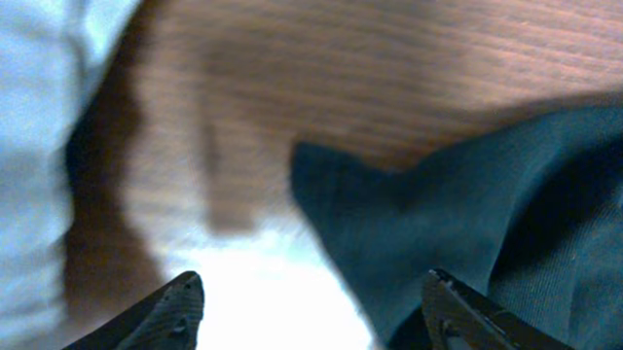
(1) Would you say the black fabric at x=500, y=214 is less than 2 inches from the gripper's fingertips?
A. Yes
B. No
Solution: B.
